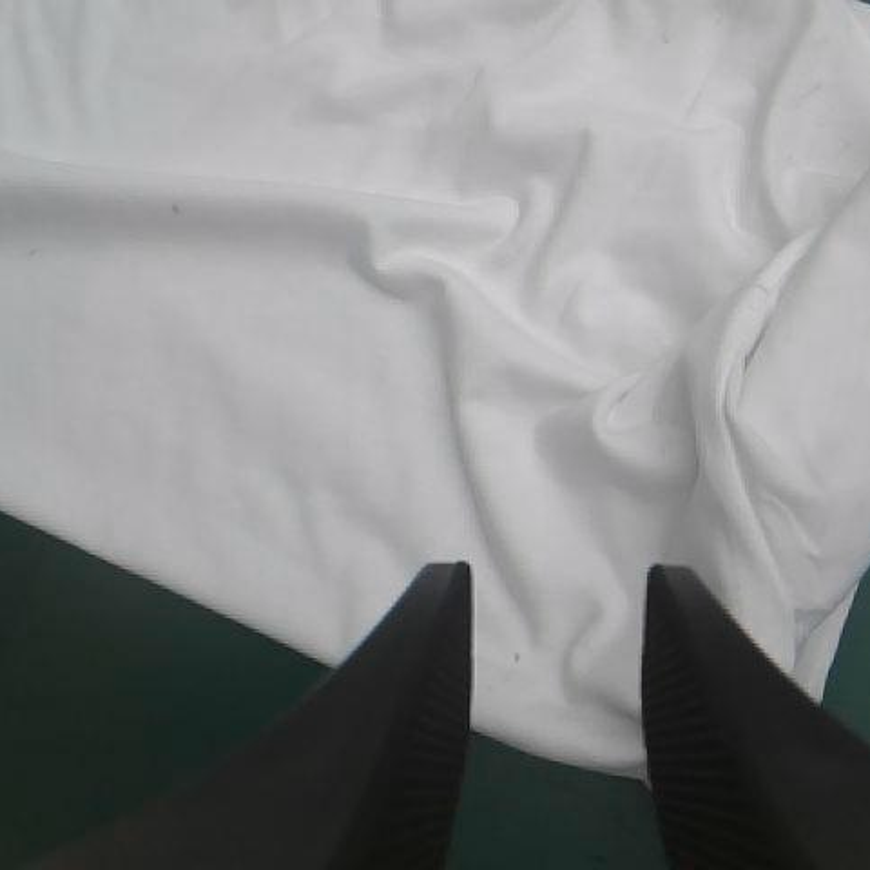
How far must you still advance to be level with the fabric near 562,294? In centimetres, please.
22.1 centimetres from the fingertips.

